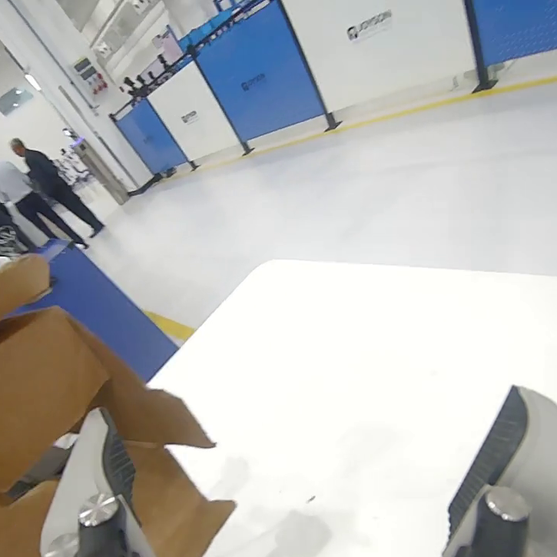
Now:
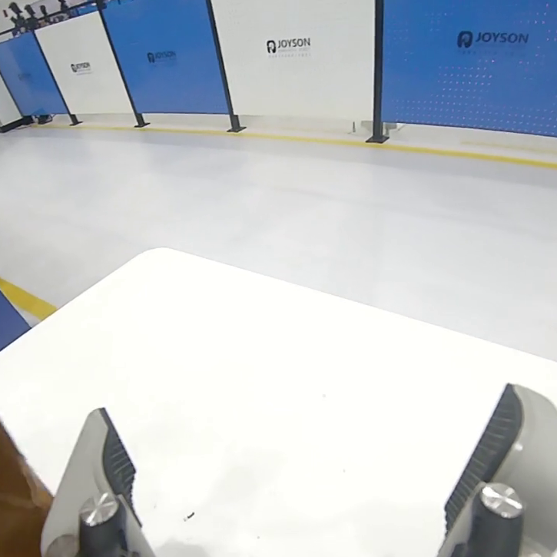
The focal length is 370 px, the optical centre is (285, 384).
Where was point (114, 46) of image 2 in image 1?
[212, 88]
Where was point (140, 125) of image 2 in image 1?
[248, 152]
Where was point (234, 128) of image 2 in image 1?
[331, 126]
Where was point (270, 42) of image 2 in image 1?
[350, 29]
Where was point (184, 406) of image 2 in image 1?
[299, 399]
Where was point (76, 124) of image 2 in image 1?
[195, 168]
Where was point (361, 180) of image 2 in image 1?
[478, 134]
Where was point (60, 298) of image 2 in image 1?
[199, 323]
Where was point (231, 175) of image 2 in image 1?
[336, 172]
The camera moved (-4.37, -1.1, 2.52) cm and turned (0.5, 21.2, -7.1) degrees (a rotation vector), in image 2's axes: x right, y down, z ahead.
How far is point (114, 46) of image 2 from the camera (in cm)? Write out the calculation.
Match in image 1: (212, 88)
Lens distortion: too large to triangulate
Estimated depth ≈ 349.1 cm
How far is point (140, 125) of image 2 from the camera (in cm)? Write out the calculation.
Match in image 1: (248, 152)
Lens distortion: too large to triangulate
Estimated depth ≈ 399.2 cm
